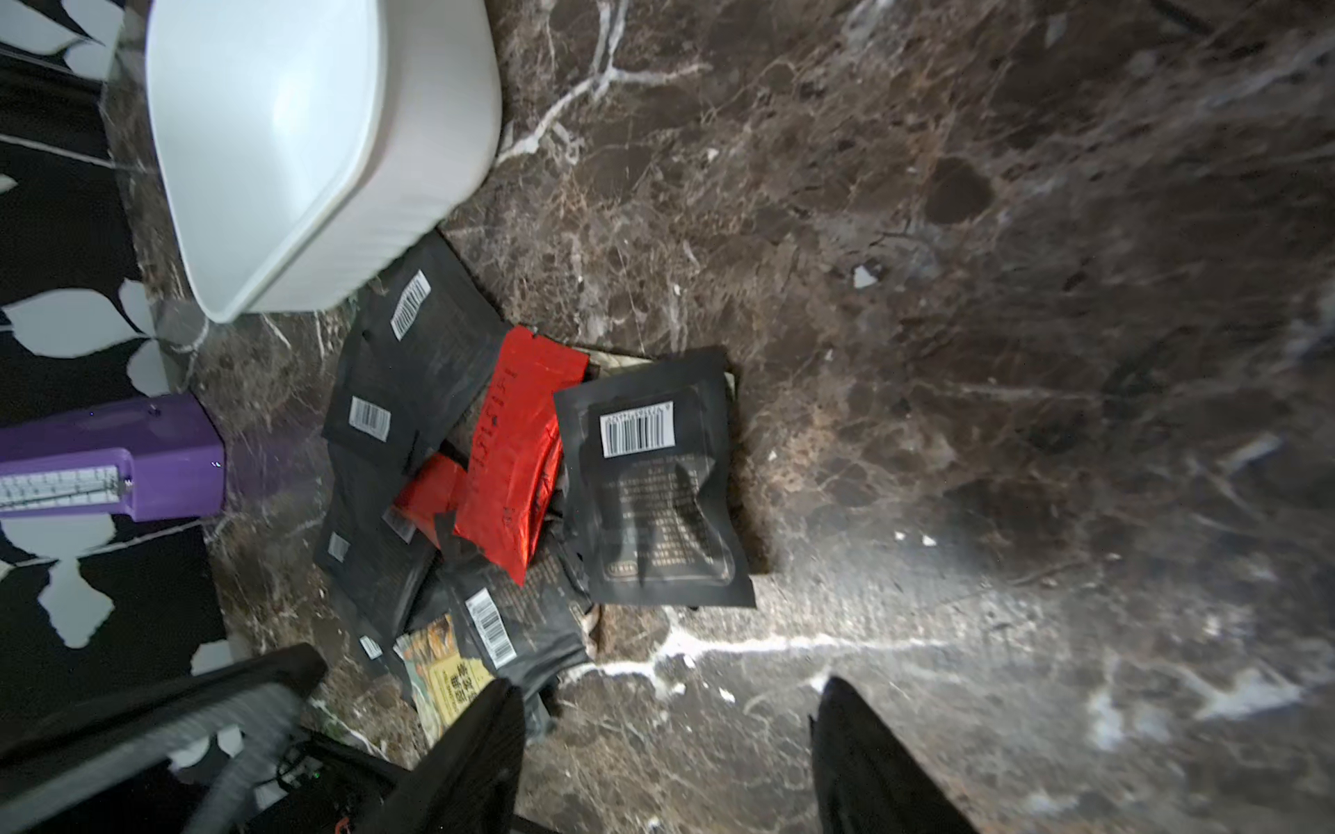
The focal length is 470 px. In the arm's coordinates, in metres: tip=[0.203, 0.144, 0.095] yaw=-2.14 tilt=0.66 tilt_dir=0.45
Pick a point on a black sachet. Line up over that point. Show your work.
Black sachet: pixel (416, 318)
Where the gripper would land: (798, 548)
Offset right in the image ≈ -0.207 m
Offset up in the image ≈ 0.082 m
Image right, in the arm's axes = (cos(yaw), sin(yaw)) = (cos(-2.14), sin(-2.14)) = (-0.539, -0.842)
Image up, in the arm's axes = (-sin(yaw), cos(yaw)) = (0.842, -0.539)
Move = offset right × image right + offset up × image up = -0.207 × (-0.539, -0.842) + 0.082 × (0.842, -0.539) = (0.181, 0.130) m
Goal = tip + move = (0.203, 0.144) + (0.181, 0.130) = (0.384, 0.274) m
Length of the move = √(0.181² + 0.130²) = 0.223 m
Already lined up (within 0.02 m)? 0.223 ≥ 0.02, so no
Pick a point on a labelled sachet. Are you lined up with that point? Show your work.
Labelled sachet: pixel (651, 497)
Where the gripper would land: (798, 548)
Offset right in the image ≈ -0.056 m
Offset up in the image ≈ 0.011 m
Image right, in the arm's axes = (cos(yaw), sin(yaw)) = (cos(-2.14), sin(-2.14)) = (-0.539, -0.842)
Image up, in the arm's axes = (-sin(yaw), cos(yaw)) = (0.842, -0.539)
Move = offset right × image right + offset up × image up = -0.056 × (-0.539, -0.842) + 0.011 × (0.842, -0.539) = (0.039, 0.041) m
Goal = tip + move = (0.203, 0.144) + (0.039, 0.041) = (0.242, 0.185) m
Length of the move = √(0.039² + 0.041²) = 0.057 m
Lined up (within 0.02 m)? 0.057 ≥ 0.02, so no
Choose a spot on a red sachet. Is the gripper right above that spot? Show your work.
Red sachet: pixel (516, 463)
Where the gripper would land: (798, 548)
Offset right in the image ≈ -0.125 m
Offset up in the image ≈ 0.017 m
Image right, in the arm's axes = (cos(yaw), sin(yaw)) = (cos(-2.14), sin(-2.14)) = (-0.539, -0.842)
Image up, in the arm's axes = (-sin(yaw), cos(yaw)) = (0.842, -0.539)
Move = offset right × image right + offset up × image up = -0.125 × (-0.539, -0.842) + 0.017 × (0.842, -0.539) = (0.082, 0.096) m
Goal = tip + move = (0.203, 0.144) + (0.082, 0.096) = (0.285, 0.240) m
Length of the move = √(0.082² + 0.096²) = 0.126 m
Lined up (within 0.02 m)? 0.126 ≥ 0.02, so no
